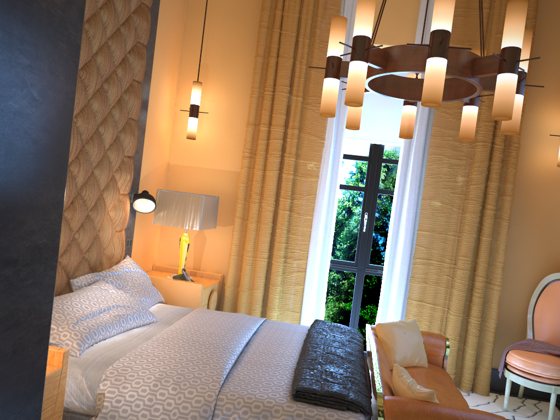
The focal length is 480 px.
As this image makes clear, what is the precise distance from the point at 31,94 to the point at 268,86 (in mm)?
3706

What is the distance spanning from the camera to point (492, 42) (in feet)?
13.6

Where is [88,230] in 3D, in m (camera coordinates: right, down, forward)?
(-1.30, 0.07, 3.29)

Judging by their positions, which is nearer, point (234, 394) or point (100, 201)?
point (234, 394)

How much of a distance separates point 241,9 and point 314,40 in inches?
32.3

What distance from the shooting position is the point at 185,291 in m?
4.05

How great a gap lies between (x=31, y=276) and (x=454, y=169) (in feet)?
12.9

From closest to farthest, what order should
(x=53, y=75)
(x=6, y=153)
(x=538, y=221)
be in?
(x=6, y=153), (x=53, y=75), (x=538, y=221)

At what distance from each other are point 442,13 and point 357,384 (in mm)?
1787

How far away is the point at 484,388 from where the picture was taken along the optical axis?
417 centimetres

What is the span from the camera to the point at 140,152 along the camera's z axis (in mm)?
4018

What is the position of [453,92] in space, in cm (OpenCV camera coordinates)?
(99, -73, 276)

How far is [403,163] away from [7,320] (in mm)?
3911

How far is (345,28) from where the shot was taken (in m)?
2.63

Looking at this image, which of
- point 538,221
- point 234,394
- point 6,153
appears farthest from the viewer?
point 538,221

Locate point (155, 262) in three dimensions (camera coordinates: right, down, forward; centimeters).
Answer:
(-123, 42, 480)

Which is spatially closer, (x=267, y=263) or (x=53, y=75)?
(x=53, y=75)

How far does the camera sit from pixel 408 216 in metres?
4.30

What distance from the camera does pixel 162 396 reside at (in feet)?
7.34

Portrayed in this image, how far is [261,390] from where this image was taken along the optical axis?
233 cm

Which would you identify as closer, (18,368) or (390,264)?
(18,368)

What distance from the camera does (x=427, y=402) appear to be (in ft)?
7.30

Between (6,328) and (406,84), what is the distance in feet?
8.42
